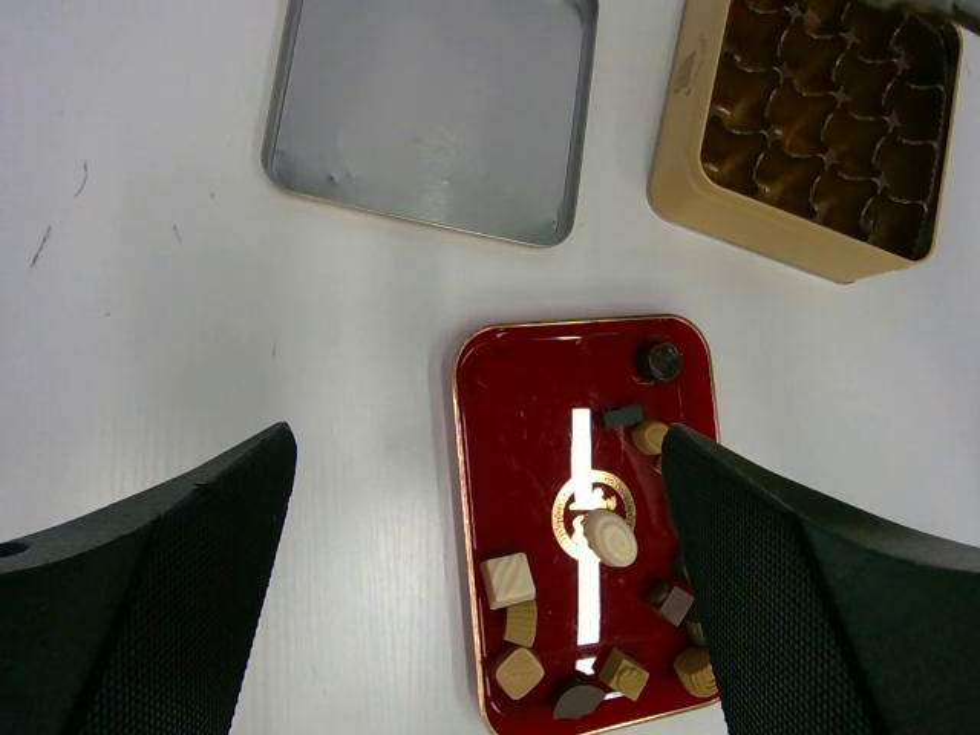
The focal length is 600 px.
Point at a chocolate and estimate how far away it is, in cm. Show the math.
Position in the image: (610, 536)
Opposite edges: (589, 511), (631, 564)
Size in the image = √((631 - 589)² + (564 - 511)²) = 68 px
True size ≈ 4.0 cm
Distance from the camera = focal length × true size / size in the image = 600 × 4.0 / 68 = 35.3 cm
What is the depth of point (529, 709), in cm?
34.2
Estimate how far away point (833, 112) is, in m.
0.386
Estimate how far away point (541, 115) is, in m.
0.380
